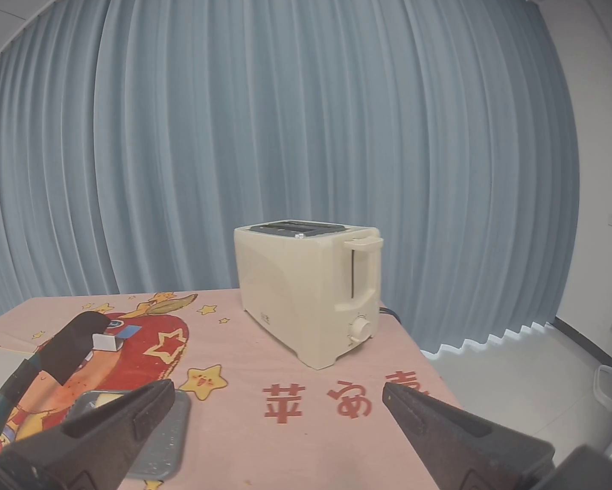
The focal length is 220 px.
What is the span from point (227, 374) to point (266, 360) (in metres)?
0.06

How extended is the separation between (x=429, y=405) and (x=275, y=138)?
1.03 meters

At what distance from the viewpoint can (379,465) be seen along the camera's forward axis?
0.419 ft

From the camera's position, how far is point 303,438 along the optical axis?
0.16 metres

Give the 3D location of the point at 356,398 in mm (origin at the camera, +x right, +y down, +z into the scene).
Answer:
(59, 163, 203)

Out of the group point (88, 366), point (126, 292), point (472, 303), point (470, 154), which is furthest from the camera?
point (472, 303)

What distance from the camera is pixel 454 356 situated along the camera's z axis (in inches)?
46.99

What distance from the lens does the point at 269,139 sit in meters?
0.92

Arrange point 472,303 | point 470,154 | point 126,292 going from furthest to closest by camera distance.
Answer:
point 472,303, point 470,154, point 126,292

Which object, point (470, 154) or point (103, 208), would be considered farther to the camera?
point (470, 154)

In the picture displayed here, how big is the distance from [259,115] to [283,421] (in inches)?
40.62

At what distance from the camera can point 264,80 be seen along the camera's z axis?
0.86 metres

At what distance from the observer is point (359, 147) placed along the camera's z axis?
0.97m

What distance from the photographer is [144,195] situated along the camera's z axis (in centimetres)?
89.6

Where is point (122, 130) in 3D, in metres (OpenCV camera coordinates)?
(-0.881, -0.611, 0.828)

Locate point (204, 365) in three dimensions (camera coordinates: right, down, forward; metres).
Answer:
(-0.135, 0.161, 0.250)

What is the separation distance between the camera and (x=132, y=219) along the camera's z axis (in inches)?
35.61

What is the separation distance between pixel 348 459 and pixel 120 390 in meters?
0.28

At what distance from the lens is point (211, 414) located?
176mm

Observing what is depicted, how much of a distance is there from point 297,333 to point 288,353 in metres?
0.05

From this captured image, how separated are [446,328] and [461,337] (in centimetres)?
19.1

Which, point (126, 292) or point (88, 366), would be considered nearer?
point (88, 366)

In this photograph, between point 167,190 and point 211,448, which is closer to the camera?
point 211,448
